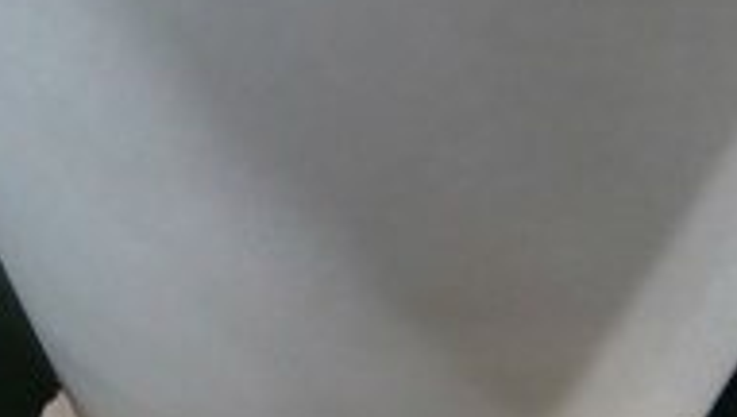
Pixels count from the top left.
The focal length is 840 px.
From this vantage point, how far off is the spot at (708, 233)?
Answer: Maybe 0.054 m.
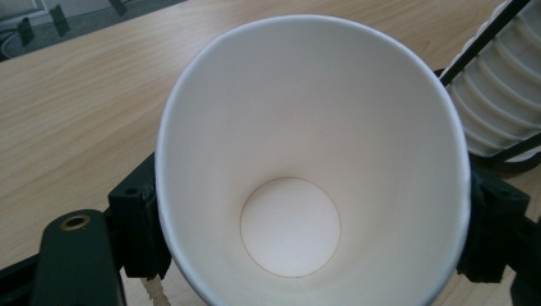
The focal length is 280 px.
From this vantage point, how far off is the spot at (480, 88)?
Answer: Maybe 0.176 m.
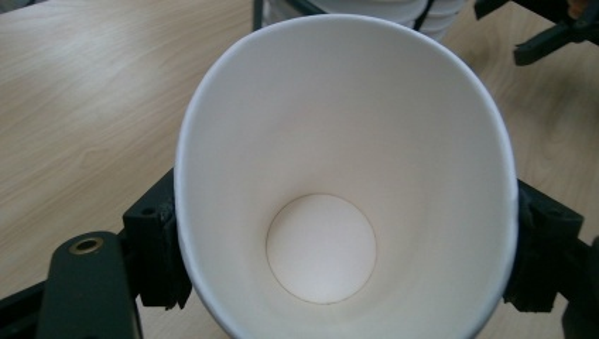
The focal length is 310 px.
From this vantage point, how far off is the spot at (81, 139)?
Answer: Maybe 0.225 m.
